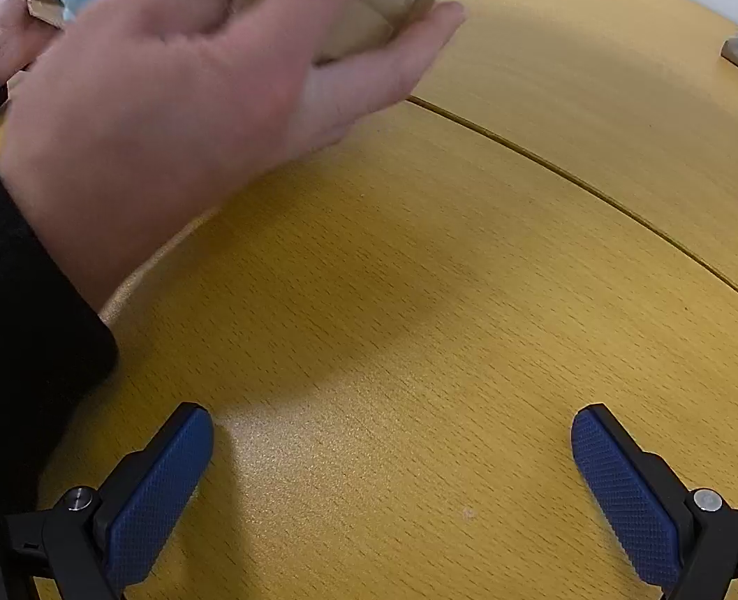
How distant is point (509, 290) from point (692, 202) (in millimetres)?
118

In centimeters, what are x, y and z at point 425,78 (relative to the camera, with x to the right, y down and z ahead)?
(3.1, -12.7, 22.2)

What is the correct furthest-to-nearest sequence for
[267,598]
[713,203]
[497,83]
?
[497,83] → [713,203] → [267,598]

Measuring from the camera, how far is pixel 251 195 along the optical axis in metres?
0.172

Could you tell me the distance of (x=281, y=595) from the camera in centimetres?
9.0

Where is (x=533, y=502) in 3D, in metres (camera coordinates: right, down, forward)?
(0.043, 0.054, 0.099)

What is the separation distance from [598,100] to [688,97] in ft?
0.319

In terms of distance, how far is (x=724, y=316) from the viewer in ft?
0.407

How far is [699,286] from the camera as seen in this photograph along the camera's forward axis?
0.133 meters

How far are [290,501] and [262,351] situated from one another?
0.155 ft

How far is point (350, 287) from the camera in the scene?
14.3 cm

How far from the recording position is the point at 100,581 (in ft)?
0.150

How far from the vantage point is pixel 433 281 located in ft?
0.465

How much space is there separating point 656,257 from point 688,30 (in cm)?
44.9

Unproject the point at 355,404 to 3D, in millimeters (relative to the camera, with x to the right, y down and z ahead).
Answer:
(-4, 30, 119)

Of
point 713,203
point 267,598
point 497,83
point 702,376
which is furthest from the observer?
point 497,83

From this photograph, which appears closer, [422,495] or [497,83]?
[422,495]

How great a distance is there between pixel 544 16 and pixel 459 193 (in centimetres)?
27.4

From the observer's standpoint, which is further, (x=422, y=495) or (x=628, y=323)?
(x=628, y=323)

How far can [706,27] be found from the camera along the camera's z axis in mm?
358

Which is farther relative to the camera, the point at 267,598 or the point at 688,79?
the point at 688,79

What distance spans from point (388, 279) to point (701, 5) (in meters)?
0.840

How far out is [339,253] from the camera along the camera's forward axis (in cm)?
15.1
